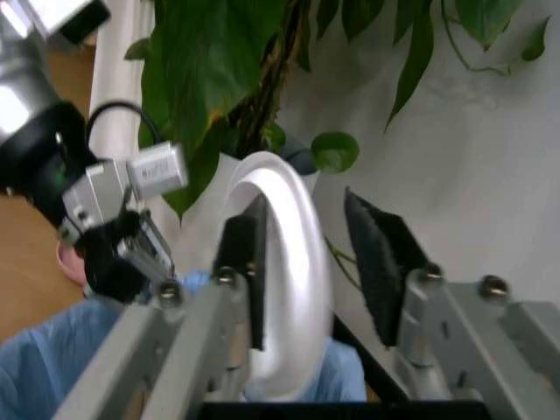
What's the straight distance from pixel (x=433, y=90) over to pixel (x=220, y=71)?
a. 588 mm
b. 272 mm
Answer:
a
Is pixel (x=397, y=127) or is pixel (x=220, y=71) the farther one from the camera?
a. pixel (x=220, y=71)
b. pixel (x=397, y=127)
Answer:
b
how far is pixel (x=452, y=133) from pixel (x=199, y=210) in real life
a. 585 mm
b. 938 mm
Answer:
a
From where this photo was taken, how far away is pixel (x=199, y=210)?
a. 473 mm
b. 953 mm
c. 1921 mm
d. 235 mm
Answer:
a
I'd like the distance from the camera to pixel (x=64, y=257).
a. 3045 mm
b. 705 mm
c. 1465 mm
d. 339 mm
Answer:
b
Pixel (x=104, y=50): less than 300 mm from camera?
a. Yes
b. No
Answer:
b
